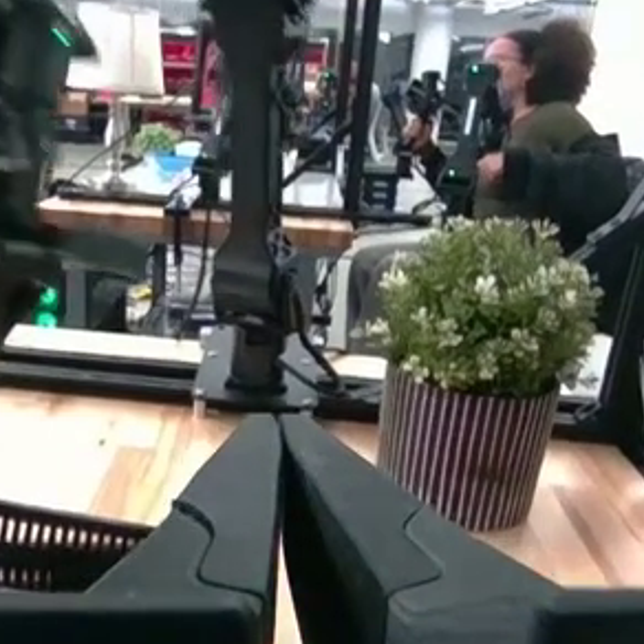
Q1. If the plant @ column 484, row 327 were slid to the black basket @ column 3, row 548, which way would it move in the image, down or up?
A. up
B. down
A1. B. down

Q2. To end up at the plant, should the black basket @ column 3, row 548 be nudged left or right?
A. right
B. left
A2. A. right

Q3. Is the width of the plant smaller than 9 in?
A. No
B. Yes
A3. B. Yes

